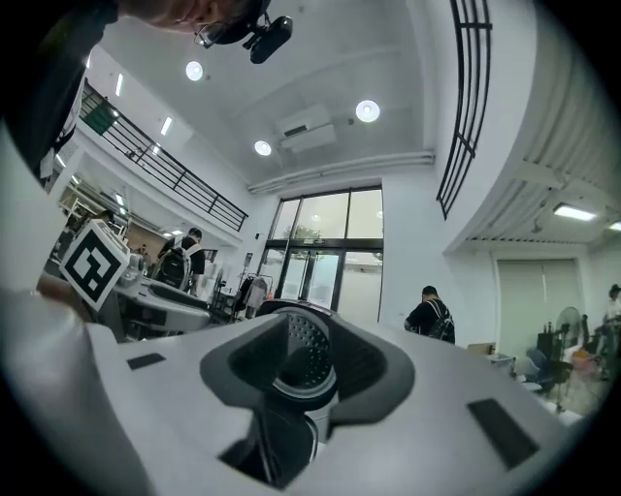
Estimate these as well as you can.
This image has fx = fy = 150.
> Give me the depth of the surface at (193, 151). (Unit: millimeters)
Approx. 3300 millimeters
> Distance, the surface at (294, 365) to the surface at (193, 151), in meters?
Approx. 5.63 meters
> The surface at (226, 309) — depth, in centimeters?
Approx. 373 centimeters
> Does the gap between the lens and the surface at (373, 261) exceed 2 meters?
Yep
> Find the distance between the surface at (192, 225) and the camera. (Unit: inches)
Approx. 143 inches
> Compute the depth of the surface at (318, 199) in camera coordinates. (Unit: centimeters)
Approx. 458 centimeters
